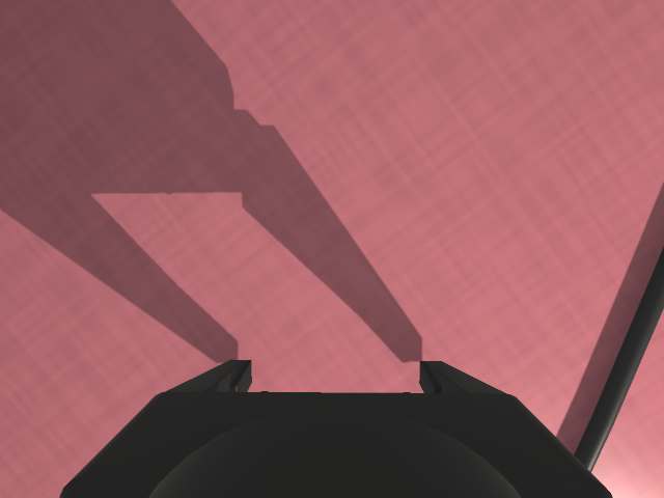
How far back from the lens is the spot at pixel <209, 80>?
(a) 21.4 cm (b) 13.6 cm

b

What is the direct line distance between the spot at pixel <27, 365> and the spot at pixel <316, 380>?
(a) 11.0 cm (b) 6.7 cm

a

Camera distance of the spot at pixel <553, 29>?
(a) 4.2 cm (b) 24.1 cm (c) 7.5 cm (d) 13.4 cm

d

What is the direct line distance between the spot at pixel <83, 461> and the spot at pixel <588, 210>?
(a) 21.3 cm (b) 41.6 cm

a

Work out how far the spot at pixel <605, 348> is from the camera's viewpoint.
(a) 14.4 cm (b) 6.8 cm

a

Please report the distance between the lens and the spot at pixel <83, 461>.
(a) 8.1 cm (b) 14.9 cm (c) 4.4 cm

b

From the camera's point of view, is the spot at pixel <588, 210> more than 30 cm away?
(a) Yes (b) No

b

